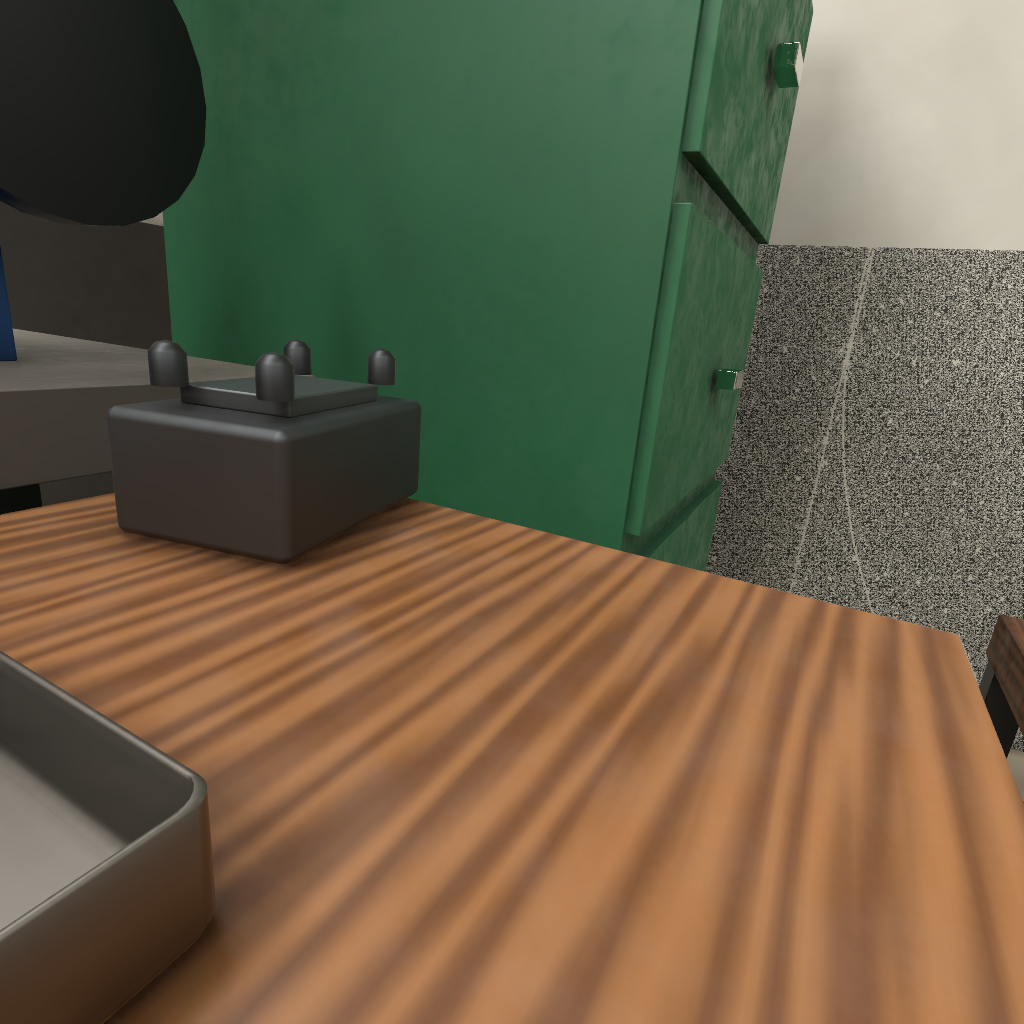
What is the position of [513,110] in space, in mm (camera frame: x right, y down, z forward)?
(2, -490, 750)

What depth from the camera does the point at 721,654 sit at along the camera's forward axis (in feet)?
1.116

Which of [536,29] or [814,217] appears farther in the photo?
[814,217]

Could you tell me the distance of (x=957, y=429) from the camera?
1406 millimetres

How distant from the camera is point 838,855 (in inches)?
8.34

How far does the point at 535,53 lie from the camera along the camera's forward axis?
72.3 centimetres

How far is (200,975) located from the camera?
0.514ft

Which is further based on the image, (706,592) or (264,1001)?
(706,592)

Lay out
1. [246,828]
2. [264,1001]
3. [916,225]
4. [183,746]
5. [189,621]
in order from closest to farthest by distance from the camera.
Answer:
[264,1001] < [246,828] < [183,746] < [189,621] < [916,225]

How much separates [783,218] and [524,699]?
1567mm

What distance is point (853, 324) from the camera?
1.455m

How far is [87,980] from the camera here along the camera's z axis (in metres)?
0.136

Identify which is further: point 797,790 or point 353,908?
point 797,790

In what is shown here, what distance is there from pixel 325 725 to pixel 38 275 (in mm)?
2478

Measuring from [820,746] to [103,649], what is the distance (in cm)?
33.3

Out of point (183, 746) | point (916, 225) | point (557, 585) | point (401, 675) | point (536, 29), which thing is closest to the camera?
point (183, 746)

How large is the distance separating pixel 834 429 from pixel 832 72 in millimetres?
793

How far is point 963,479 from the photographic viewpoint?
1.422m

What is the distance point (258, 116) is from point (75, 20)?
416 millimetres

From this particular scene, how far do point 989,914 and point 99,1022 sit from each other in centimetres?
25.1

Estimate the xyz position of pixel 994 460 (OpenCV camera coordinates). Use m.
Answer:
(1.088, -0.116, 1.387)

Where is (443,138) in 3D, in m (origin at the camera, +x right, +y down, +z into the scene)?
(-0.089, -0.486, 0.801)

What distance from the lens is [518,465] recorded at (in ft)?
2.811
